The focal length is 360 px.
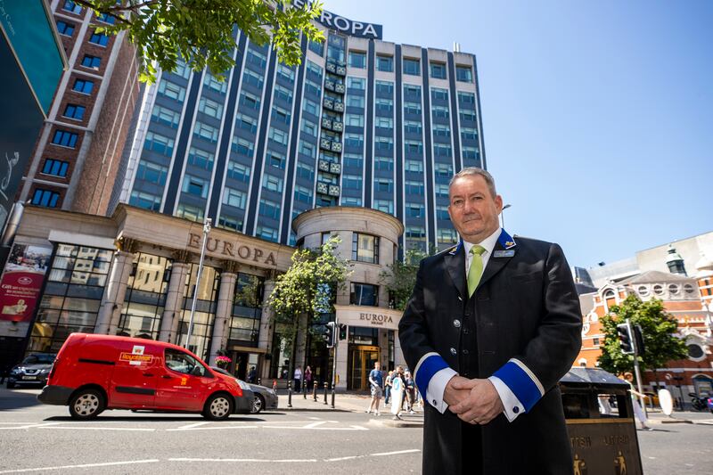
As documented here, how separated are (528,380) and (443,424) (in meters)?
0.52

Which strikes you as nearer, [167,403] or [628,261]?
[167,403]

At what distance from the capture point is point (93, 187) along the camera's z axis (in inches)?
1677

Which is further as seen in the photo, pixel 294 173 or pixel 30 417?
pixel 294 173

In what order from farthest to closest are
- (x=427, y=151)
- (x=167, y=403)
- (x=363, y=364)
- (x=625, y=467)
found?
(x=427, y=151) → (x=363, y=364) → (x=167, y=403) → (x=625, y=467)

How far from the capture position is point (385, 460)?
6.30m

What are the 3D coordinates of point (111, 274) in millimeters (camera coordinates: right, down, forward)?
(-16606, 2480, 24734)

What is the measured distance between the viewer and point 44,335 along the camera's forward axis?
24438 millimetres

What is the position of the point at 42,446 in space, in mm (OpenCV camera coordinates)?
(-4819, 3213, 5590)

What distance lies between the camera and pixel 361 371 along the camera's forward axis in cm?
2720

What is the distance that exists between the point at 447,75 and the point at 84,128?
2043 inches

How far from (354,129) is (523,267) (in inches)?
2127

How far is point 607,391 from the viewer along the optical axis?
3.87m

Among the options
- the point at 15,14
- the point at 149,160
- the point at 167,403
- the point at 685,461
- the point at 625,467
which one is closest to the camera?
the point at 625,467

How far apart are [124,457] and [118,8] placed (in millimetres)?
6305

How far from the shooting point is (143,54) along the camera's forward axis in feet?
19.4

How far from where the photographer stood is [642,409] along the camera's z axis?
1495cm

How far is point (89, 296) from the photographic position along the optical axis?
84.9 feet

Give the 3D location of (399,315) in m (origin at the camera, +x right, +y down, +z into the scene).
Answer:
(3.36, 6.02, 28.30)

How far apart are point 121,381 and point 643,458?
1204 cm

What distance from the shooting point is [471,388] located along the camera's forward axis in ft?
5.60

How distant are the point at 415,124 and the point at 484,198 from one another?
56966mm

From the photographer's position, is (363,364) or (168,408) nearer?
(168,408)
